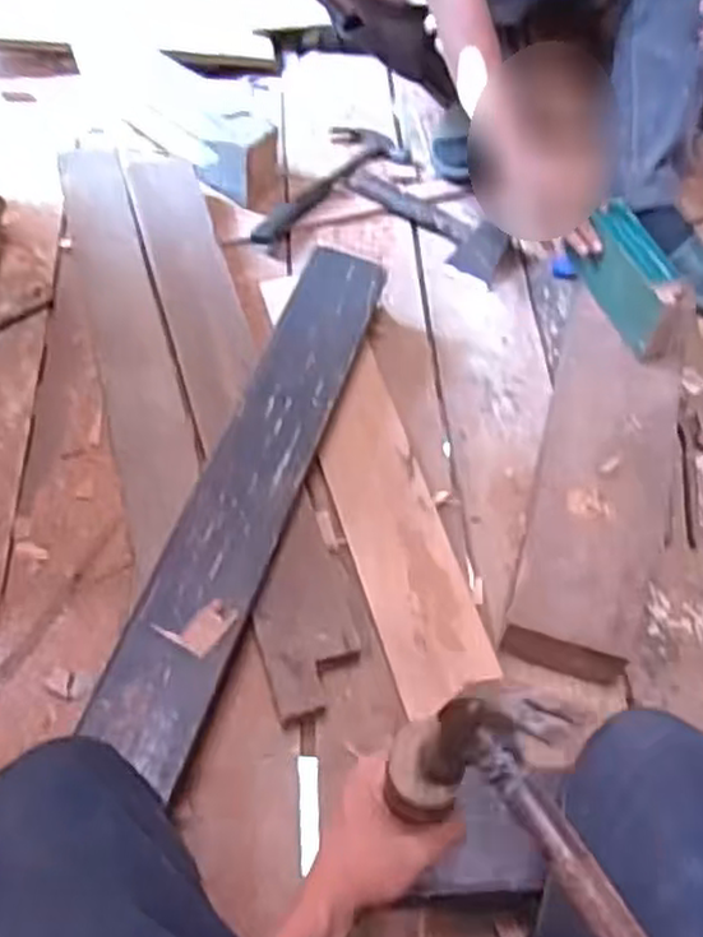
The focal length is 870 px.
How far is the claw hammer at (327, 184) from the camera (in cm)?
130.5
